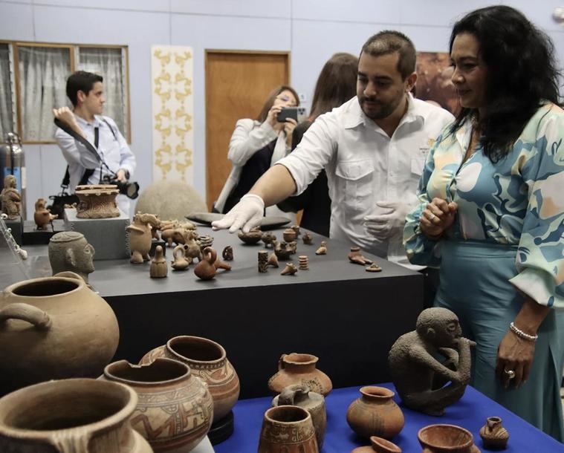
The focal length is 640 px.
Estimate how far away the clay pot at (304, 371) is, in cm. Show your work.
Edge pixels: (268, 382), (332, 386)
Physical span ~ 18.2 cm
Span in pixels = sqrt((332 - 268)**2 + (386 - 382)**2) = 64 px
Depth = focal length * physical span / span in pixels = 640 * 18.2 / 64 = 182.0 cm
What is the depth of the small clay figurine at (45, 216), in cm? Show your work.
Edge pixels: (43, 198), (43, 230)
Physical span ~ 15.9 cm
Span in pixels = 230 - 198 = 32 px
Depth = focal length * physical span / span in pixels = 640 * 15.9 / 32 = 318.0 cm
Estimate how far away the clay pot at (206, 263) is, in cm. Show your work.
Edge pixels: (215, 249), (199, 279)
Physical span ~ 10.9 cm
Span in pixels = sqrt((215 - 199)**2 + (279 - 249)**2) = 34 px
Depth = focal length * physical span / span in pixels = 640 * 10.9 / 34 = 205.2 cm
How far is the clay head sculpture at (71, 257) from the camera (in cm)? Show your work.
Edge pixels: (54, 234), (88, 283)
Physical span ~ 18.0 cm
Span in pixels = sqrt((88 - 54)**2 + (283 - 234)**2) = 60 px
Depth = focal length * physical span / span in pixels = 640 * 18.0 / 60 = 192.0 cm
